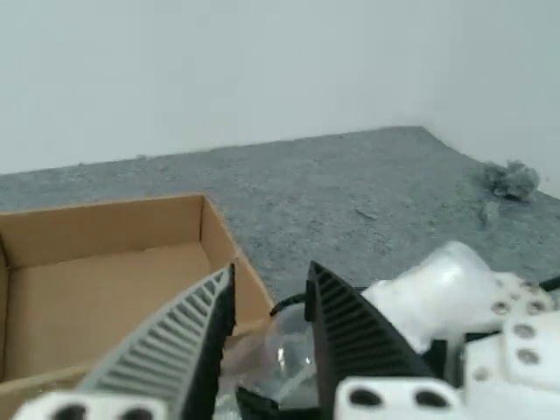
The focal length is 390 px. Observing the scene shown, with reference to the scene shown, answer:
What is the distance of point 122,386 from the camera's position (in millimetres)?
79

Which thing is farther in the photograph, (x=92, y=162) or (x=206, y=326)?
(x=92, y=162)

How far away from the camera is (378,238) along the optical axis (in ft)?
1.65

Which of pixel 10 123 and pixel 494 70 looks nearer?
pixel 10 123

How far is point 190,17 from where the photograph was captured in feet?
1.71

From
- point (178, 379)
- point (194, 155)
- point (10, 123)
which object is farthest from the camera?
point (194, 155)

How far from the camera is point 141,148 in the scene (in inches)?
23.06

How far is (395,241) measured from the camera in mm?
501

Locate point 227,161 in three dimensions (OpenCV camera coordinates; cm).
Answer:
(-8.5, -8.1, 61.2)

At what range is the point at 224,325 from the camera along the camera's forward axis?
0.11m

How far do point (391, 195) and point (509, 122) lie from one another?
0.28 meters

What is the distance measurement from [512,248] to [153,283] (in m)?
0.45

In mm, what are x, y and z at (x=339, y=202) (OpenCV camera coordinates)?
(82, -15, 556)

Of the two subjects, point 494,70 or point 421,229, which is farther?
point 494,70

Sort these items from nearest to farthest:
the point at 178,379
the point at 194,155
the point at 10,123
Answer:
the point at 178,379, the point at 10,123, the point at 194,155

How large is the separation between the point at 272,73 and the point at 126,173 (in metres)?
0.27

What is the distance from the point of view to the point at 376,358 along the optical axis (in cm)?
8.3

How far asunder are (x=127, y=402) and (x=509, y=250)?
55.2cm

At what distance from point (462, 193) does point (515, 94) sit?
0.686 feet

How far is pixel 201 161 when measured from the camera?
60.4 cm

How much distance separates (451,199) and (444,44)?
337mm

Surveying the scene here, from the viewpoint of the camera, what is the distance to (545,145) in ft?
2.13

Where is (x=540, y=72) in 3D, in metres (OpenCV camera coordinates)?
(0.411, -0.224, 0.626)
